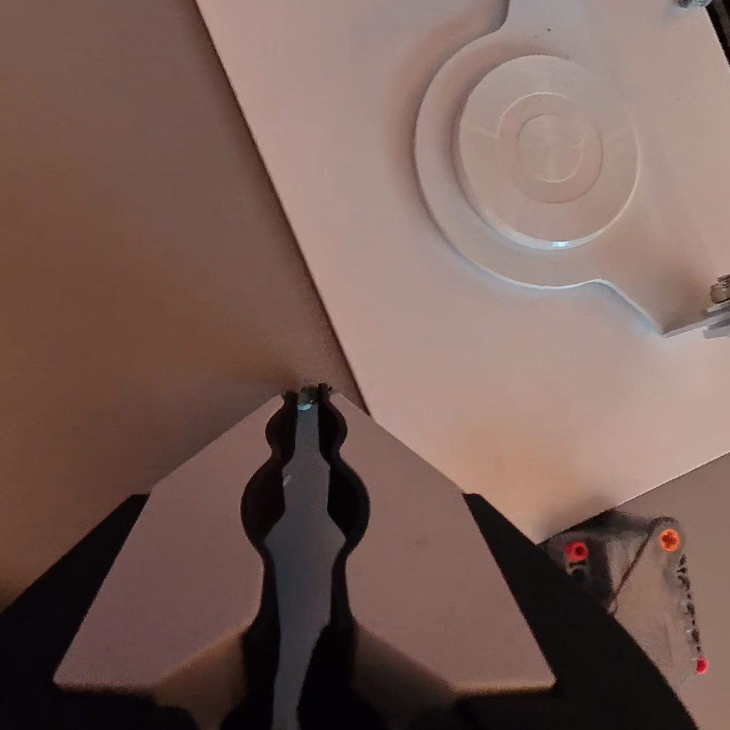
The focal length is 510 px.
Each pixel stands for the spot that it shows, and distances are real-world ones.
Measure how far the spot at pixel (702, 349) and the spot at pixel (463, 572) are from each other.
Measured point to point, the spot at pixel (702, 349) and the spot at pixel (463, 572) are 15.6 centimeters apart.

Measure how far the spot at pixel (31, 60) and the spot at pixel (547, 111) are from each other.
Measured point to point, the spot at pixel (31, 60) and the spot at pixel (547, 111) are 15.9 centimeters apart.

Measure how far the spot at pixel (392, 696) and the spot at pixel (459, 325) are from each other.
Measured point to point, the spot at pixel (392, 696) and the spot at pixel (459, 325) are 12.5 centimeters apart.

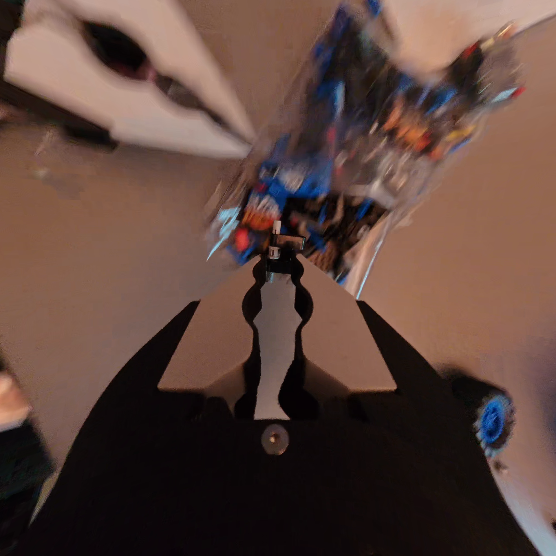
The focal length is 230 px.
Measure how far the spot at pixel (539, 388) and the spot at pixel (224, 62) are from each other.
Measured point to point, the spot at pixel (539, 388) and the spot at pixel (224, 62) are 40.2 centimeters apart.

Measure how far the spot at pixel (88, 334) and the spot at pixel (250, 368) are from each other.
Measured point to point, the spot at pixel (88, 334) and the spot at pixel (250, 368) are 20.9 centimeters apart.

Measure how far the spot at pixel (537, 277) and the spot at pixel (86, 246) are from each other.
Measured point to point, the spot at pixel (537, 277) and the spot at pixel (86, 246) are 39.9 centimeters apart.

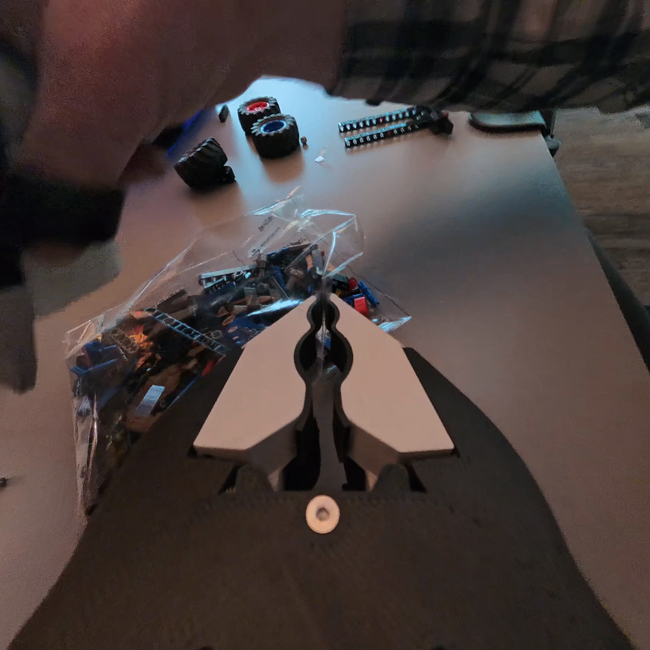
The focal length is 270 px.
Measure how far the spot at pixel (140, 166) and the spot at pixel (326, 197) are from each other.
Measured point to point, the spot at pixel (140, 166) and the spot at pixel (326, 197) are 22.5 centimeters apart.

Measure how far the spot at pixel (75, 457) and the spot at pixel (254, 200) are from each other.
Measured point to point, the spot at pixel (75, 457) and the spot at pixel (254, 200) are 25.9 centimeters apart.

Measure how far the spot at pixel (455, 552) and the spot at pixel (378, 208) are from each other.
Measured point to point, the spot at pixel (455, 552) and the spot at pixel (378, 208) are 25.8 centimeters apart.

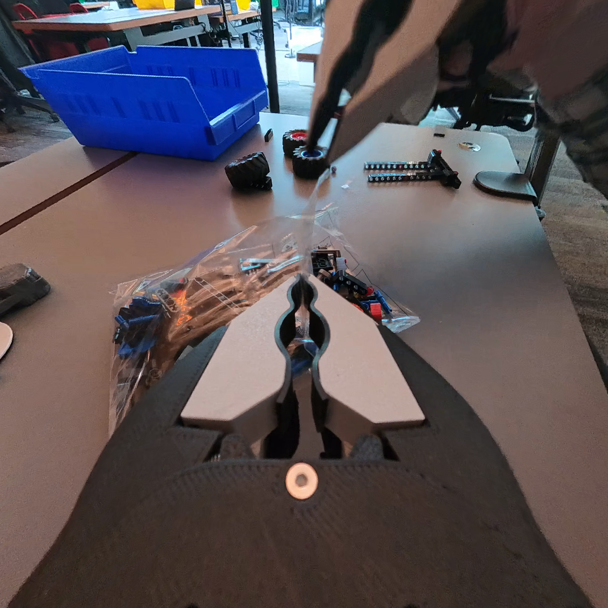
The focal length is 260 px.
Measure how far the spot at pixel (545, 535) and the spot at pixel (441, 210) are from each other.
Measured point to point, the spot at pixel (545, 535) and the spot at pixel (441, 210) are 29.6 centimeters apart.

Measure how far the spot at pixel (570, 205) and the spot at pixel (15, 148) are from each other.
Measured point to point, the spot at pixel (570, 205) and the spot at pixel (15, 148) are 433.0 centimeters apart.

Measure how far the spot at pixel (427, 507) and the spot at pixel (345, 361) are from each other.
Measured point to point, the spot at pixel (427, 507) and the spot at pixel (345, 361) are 4.0 centimeters apart.

